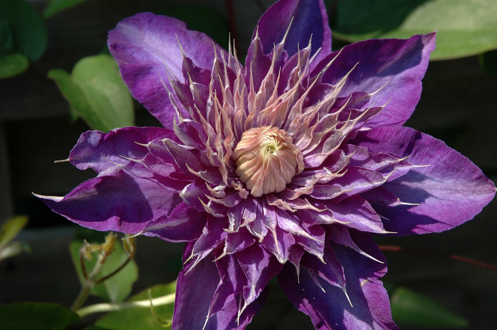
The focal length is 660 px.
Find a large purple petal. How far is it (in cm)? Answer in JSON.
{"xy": [115, 203], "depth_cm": 15.0}
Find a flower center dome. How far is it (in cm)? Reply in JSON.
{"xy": [267, 159], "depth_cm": 15.6}
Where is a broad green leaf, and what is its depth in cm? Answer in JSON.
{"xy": [97, 92], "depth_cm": 19.1}
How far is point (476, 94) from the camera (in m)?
0.25
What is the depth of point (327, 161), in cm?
15.9
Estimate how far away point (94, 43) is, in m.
0.22
